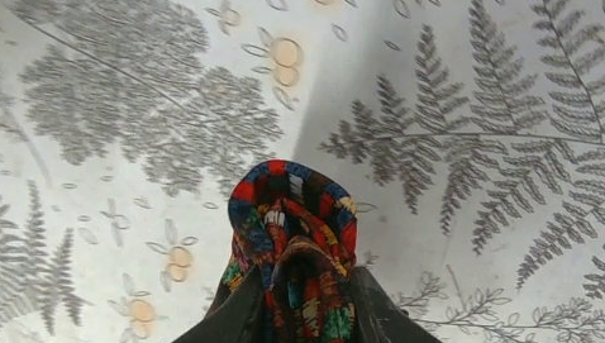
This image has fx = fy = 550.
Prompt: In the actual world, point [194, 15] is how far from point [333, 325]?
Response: Approx. 13.9cm

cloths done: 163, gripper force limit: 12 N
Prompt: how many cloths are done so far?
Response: 163 cloths are done so far.

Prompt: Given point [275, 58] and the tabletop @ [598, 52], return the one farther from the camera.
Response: Point [275, 58]

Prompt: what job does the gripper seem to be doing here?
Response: handling a piece of cloth

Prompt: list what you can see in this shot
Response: patterned cloth, dark gripper fingers, leaf-print surface

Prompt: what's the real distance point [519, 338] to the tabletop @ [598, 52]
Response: Approx. 9.6cm

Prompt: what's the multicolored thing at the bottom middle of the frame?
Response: It looks like a bunched-up piece of patterned fabric.

